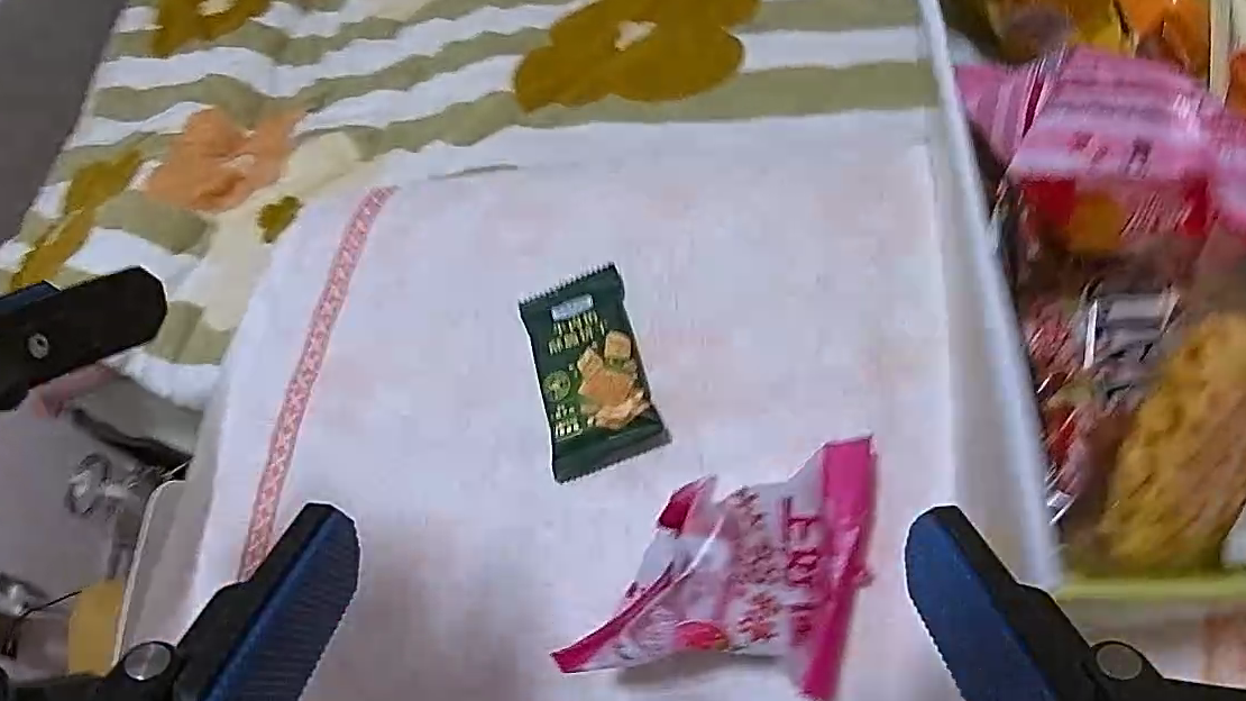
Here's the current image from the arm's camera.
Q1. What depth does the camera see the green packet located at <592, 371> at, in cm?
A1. approx. 31.1 cm

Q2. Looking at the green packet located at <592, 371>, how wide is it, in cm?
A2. approx. 4.8 cm

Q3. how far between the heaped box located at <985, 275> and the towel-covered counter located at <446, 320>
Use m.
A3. approx. 0.278 m

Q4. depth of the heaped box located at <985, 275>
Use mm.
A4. approx. 154 mm

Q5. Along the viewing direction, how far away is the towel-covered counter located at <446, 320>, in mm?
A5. approx. 361 mm

